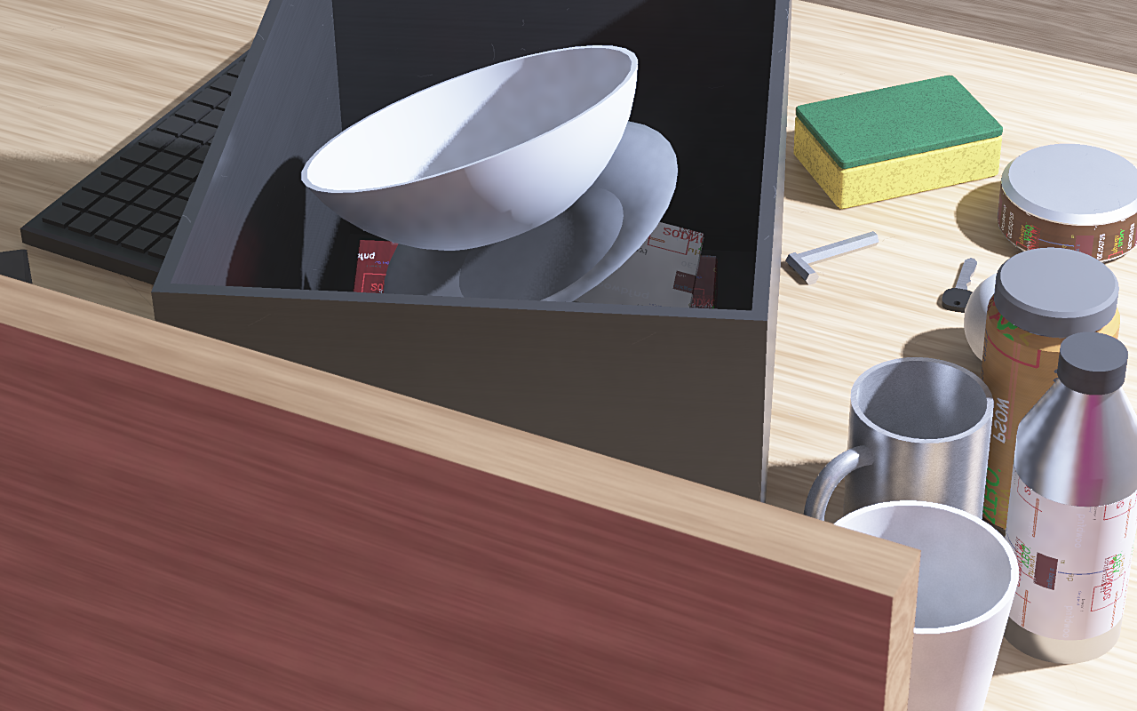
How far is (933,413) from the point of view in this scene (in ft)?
4.17

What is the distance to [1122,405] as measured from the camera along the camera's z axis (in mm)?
1149

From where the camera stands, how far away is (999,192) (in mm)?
1504

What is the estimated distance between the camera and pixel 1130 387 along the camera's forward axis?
4.551ft

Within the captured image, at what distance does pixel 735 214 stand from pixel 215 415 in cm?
78.3

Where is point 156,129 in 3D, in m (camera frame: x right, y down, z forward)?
(-0.255, -0.140, 1.592)

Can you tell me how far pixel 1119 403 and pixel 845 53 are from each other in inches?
22.90

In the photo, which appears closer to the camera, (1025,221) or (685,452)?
(685,452)

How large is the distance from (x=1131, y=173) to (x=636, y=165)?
1.254ft

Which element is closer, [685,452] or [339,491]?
[339,491]

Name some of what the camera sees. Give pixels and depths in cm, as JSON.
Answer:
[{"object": "can", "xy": [1069, 201], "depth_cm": 147.2}, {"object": "key", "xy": [960, 292], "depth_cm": 145.5}]

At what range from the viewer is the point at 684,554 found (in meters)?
0.67

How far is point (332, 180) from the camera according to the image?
4.144ft

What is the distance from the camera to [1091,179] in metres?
1.49

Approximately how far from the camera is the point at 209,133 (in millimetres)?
1581

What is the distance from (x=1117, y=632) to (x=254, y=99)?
0.48 meters

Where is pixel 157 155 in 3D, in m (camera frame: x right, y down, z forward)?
(-0.249, -0.121, 1.561)
